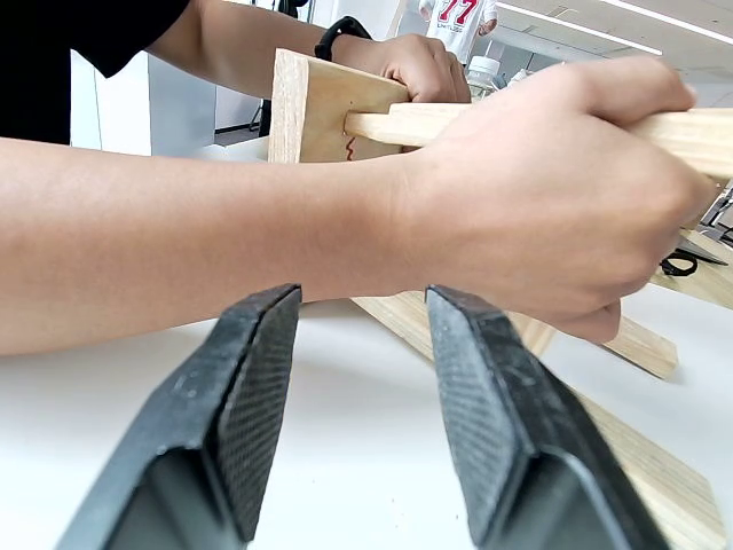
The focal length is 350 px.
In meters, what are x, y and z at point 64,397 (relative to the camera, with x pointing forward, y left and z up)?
(0.149, 0.129, -0.048)

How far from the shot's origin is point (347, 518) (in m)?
0.138

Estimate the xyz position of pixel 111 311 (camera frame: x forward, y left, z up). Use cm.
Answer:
(13.0, 9.4, -1.0)

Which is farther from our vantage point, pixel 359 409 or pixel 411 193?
pixel 359 409

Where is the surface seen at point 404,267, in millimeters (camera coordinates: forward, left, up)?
(131, -15, 7)

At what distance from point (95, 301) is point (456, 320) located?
0.128 metres

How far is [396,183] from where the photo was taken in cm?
12.0

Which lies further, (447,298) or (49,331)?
(49,331)

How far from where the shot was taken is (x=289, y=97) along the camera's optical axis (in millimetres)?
207

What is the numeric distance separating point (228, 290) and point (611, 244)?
0.132 m

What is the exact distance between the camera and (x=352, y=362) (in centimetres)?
21.1

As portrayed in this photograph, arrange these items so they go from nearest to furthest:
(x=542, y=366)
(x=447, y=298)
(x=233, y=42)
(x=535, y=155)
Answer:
(x=542, y=366) < (x=447, y=298) < (x=535, y=155) < (x=233, y=42)

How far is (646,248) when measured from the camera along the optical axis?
0.113 metres

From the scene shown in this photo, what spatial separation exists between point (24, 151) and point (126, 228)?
0.159 ft

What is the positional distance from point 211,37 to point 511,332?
17.39 inches

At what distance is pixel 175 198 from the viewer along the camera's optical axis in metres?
0.118

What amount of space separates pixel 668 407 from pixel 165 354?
338mm

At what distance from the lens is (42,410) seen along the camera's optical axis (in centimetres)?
14.2

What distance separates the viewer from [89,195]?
0.379 ft

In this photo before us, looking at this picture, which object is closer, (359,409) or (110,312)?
(110,312)

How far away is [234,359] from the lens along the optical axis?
61 mm

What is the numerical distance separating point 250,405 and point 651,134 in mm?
141

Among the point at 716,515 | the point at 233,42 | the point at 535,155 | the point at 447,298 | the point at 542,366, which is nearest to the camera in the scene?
the point at 542,366
